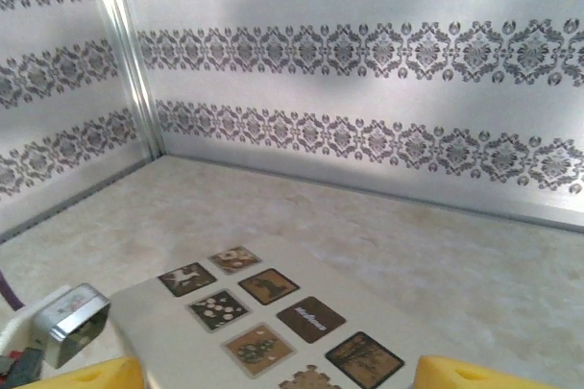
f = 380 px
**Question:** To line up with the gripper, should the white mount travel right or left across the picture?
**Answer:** right

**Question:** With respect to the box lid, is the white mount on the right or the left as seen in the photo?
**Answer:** left

